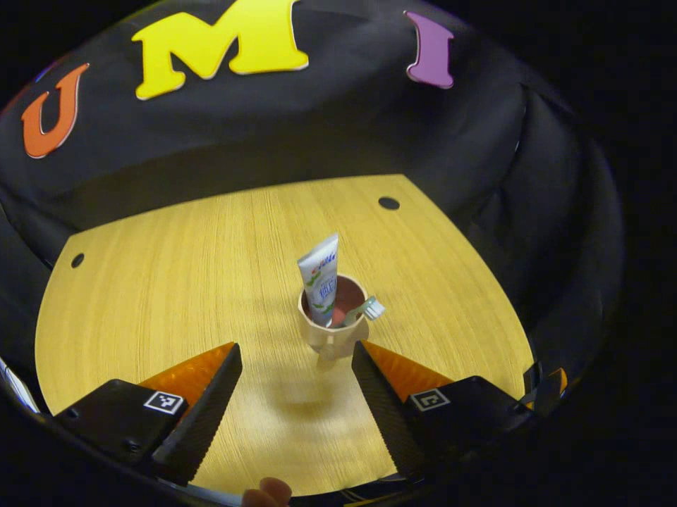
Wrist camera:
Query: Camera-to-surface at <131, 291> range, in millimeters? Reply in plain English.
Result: Its depth is about 252 millimetres.
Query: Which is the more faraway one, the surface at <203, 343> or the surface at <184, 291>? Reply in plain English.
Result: the surface at <184, 291>
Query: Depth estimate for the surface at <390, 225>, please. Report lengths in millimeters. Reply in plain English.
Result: About 416 millimetres from the camera.
